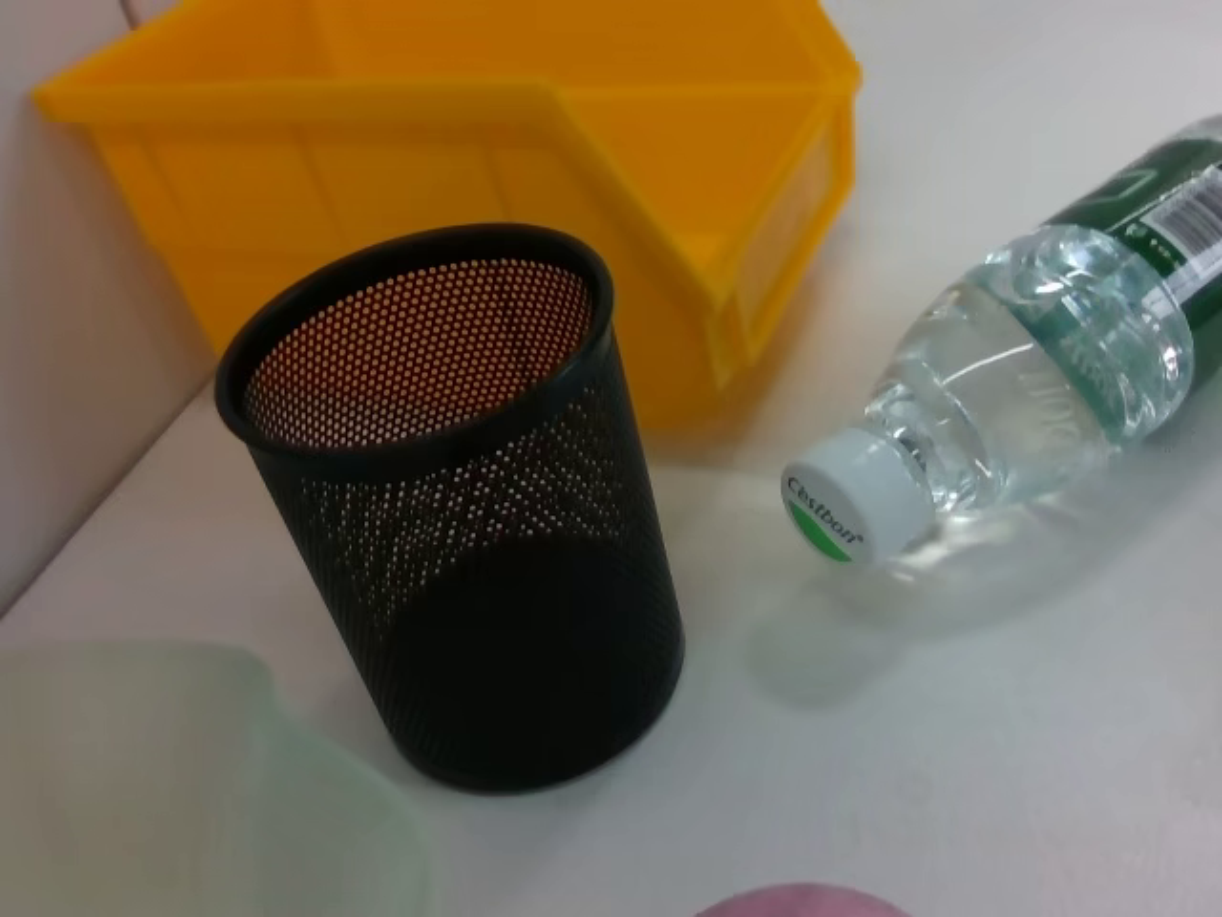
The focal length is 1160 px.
Query: Give the true size of the pen holder at (457, 516) along its longest axis. I need it in centimetres. Reply in plain English.
Result: Best guess, 12.9 centimeters.
Query: Would you say the pen holder at (457, 516) is wider than 3 centimeters? (Y/N)
Result: Y.
Query: Is the bin at (573, 132) or is the pen holder at (457, 516) the farther one from the camera? Reply in plain English.
Result: The bin is further.
